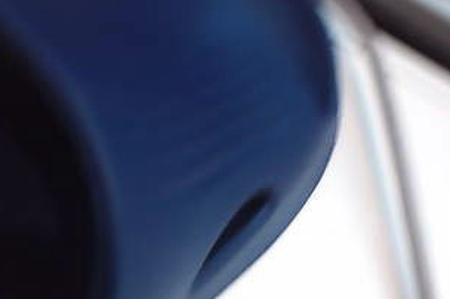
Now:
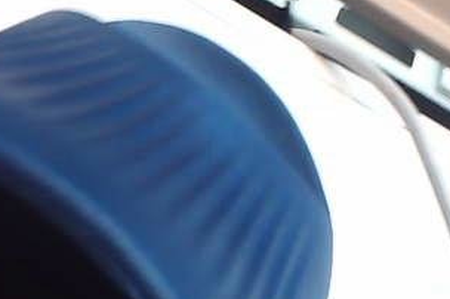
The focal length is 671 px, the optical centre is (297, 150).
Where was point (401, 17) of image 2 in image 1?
out of view
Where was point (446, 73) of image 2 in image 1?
[442, 0]
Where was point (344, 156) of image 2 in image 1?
hidden
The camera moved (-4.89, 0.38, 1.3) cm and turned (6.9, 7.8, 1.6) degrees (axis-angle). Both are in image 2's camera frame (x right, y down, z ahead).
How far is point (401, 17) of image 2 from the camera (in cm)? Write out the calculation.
In image 1: out of view, so can't triangulate
Estimated depth ≈ 34.0 cm
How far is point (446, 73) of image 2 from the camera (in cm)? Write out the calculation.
In image 1: (442, 0)
Lens distortion: small
Without the rotation = (442, 0) rotated by (-6.9, -7.8, -1.6) degrees = (344, 83)
Parallax in x = 344 - 446 = -102 px
Pixels from centre = 344 - 297 = 47 px
Depth = (focal length · move right - pixels from centre · move ahead) / parallax = (671 · (-4.89) - 47 · 1.3) / (-102) = (-3281.19 - 61.1) / (-102) = -3342.29 / (-102) = 32.8 cm
